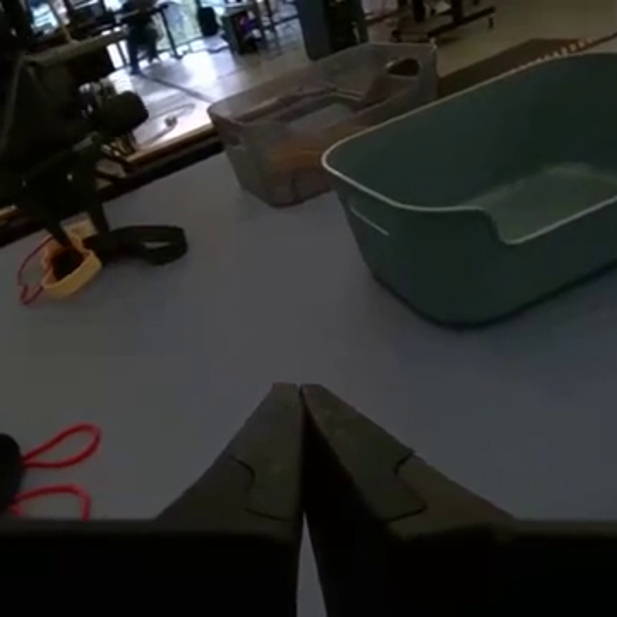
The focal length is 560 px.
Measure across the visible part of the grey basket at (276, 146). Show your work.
Actual size ≈ 21.4 cm
Edge pixels: (231, 163), (435, 78)
Size in the image = √((435 − 231)² + (163 − 78)²) = 221 px
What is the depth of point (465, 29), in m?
4.390
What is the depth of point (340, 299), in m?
0.357
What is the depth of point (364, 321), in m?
0.331
